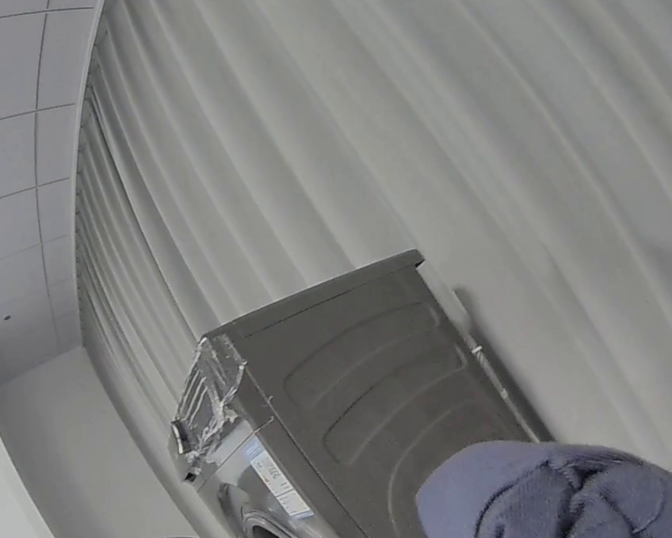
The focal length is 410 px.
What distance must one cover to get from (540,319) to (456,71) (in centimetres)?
52.1

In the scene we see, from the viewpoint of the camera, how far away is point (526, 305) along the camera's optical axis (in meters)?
0.778

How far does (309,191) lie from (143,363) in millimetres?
2224

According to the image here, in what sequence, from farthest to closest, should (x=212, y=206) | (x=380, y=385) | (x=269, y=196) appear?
(x=212, y=206)
(x=269, y=196)
(x=380, y=385)

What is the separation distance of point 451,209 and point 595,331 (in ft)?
1.278

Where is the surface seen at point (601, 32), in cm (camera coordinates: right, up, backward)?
(38.1, 40.8, -54.0)

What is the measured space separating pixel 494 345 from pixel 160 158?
1.477m

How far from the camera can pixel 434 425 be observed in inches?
21.81

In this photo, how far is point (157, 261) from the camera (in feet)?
6.232

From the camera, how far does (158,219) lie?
1894mm

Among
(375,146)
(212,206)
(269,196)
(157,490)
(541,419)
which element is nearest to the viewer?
(541,419)

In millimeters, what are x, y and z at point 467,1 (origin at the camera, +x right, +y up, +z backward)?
(202, 506, -696)

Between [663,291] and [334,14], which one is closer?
[663,291]

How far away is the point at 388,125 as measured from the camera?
915 mm

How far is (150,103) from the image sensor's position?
66.46 inches

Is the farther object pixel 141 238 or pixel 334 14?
pixel 141 238

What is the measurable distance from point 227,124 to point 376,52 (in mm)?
572

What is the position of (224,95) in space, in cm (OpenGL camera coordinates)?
(-36.4, 53.5, -132.2)

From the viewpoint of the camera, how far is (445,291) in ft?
2.607

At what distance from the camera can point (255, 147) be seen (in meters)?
1.269

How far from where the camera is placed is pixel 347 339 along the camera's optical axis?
0.572 metres

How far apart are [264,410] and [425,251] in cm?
50.7

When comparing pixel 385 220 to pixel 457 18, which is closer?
pixel 457 18
